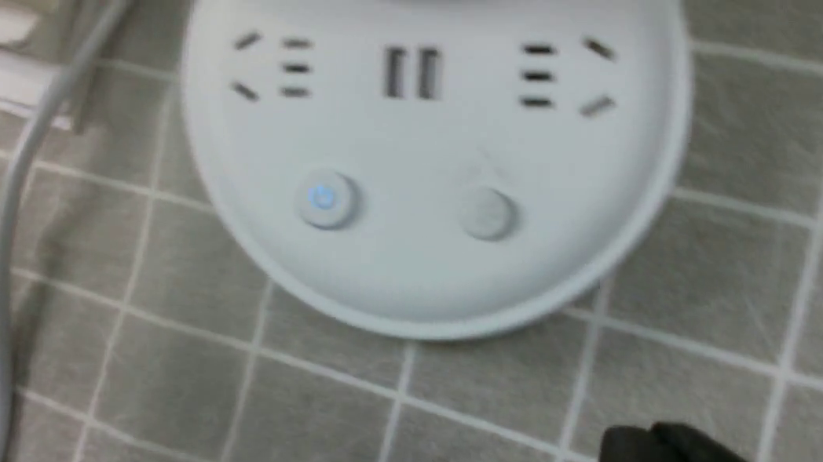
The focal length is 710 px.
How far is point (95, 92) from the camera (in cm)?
23.6
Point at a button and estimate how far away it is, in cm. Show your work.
Pixel: (327, 193)
Opposite edges: (299, 188), (354, 211)
Apparent span = √((354 - 299)² + (211 - 188)²) = 60 px
Actual span ≈ 1.6 cm
Distance from the camera = focal length · actual span / apparent span = 710 · 1.6 / 60 = 18.9 cm
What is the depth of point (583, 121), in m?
0.17
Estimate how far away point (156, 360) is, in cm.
22.8
